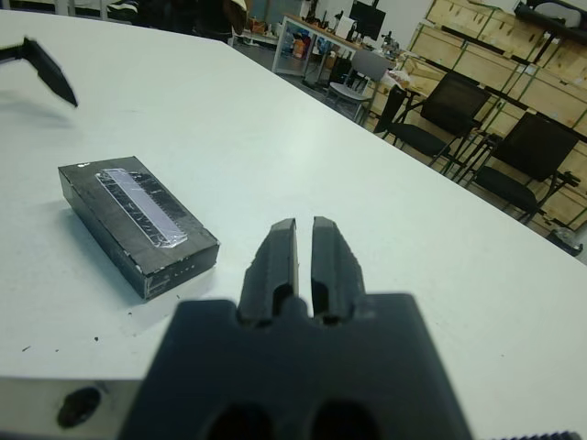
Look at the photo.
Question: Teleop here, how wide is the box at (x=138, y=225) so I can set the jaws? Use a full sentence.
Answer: The box at (x=138, y=225) measures 6.3 centimetres across.

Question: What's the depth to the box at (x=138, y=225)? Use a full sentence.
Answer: The distance between the lens and the box at (x=138, y=225) is 18.8 centimetres.

